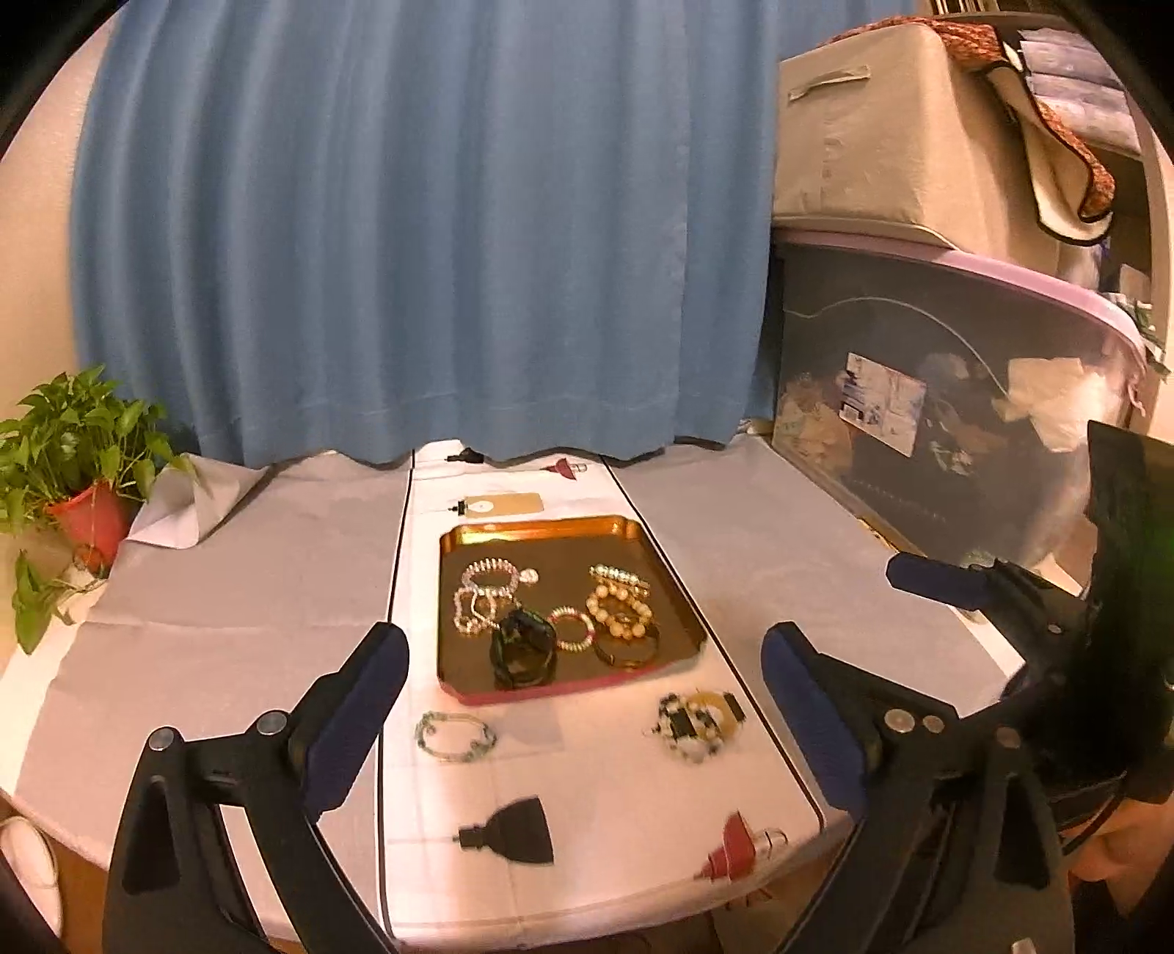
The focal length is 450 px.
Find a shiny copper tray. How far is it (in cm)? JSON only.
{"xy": [560, 548], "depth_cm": 55.1}
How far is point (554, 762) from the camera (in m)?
0.306
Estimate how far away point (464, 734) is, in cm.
32.0
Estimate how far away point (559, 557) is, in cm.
53.8
